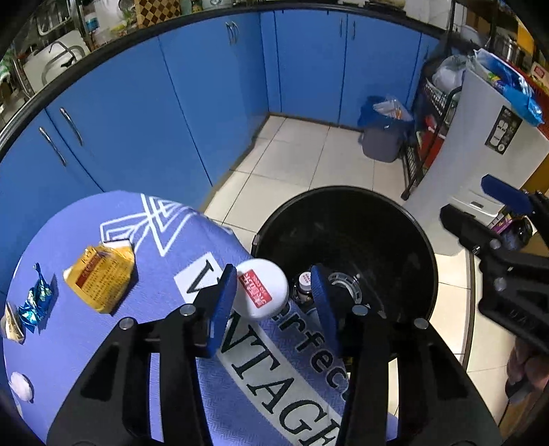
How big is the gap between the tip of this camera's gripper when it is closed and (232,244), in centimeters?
4.4

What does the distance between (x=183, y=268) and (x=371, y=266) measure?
1.081 feet

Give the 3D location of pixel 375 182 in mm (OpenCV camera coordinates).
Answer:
(500, -193, 952)

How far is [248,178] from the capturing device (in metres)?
1.01

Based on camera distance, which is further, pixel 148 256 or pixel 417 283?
pixel 417 283

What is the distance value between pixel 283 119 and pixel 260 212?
2.438ft

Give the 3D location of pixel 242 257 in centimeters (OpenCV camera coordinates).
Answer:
(-2.3, 2.6, 14.9)

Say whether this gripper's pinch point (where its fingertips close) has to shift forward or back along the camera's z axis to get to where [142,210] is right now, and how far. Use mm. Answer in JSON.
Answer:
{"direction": "forward", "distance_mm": 49}

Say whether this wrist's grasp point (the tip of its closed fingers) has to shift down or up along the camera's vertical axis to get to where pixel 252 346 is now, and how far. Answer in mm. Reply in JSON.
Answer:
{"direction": "down", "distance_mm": 43}

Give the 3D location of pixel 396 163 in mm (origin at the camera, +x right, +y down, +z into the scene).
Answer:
(685, -324, 1014)

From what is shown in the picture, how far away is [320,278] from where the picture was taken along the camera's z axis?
0.10 metres

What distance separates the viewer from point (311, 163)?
1.04 meters

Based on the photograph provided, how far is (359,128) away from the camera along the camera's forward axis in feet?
3.69

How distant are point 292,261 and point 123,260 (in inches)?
11.22

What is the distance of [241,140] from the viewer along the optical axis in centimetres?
101.8

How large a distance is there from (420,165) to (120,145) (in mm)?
1024

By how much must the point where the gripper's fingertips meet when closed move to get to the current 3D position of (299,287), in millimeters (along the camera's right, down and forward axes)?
(49, 90, 258)

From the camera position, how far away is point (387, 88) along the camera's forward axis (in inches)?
32.86

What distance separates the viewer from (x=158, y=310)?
5.08 inches

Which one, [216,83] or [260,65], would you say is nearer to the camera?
[216,83]

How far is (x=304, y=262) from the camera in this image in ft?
1.30

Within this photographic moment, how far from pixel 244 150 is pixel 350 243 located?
2.873ft

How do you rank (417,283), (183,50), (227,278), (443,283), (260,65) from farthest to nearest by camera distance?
(260,65), (443,283), (183,50), (417,283), (227,278)

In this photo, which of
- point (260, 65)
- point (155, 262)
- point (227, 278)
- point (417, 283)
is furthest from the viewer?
point (260, 65)

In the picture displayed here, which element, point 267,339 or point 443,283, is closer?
point 267,339

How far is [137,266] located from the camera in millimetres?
148

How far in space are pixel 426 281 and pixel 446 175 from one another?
513 millimetres
